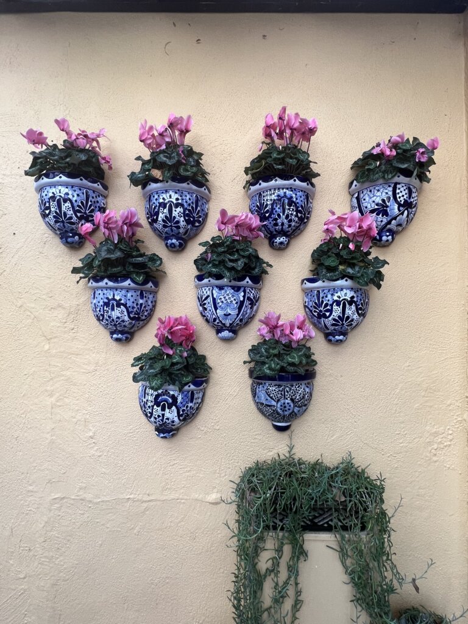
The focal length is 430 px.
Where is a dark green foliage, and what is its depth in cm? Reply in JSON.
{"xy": [119, 261], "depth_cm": 136.1}
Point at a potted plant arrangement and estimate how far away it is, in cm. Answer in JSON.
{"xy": [283, 177], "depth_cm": 136.7}
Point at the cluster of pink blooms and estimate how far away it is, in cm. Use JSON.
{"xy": [73, 138], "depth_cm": 139.3}
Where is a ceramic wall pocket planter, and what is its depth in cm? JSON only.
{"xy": [69, 203], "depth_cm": 138.6}
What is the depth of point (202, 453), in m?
1.415
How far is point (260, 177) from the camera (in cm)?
139.5
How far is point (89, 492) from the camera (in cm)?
142.7
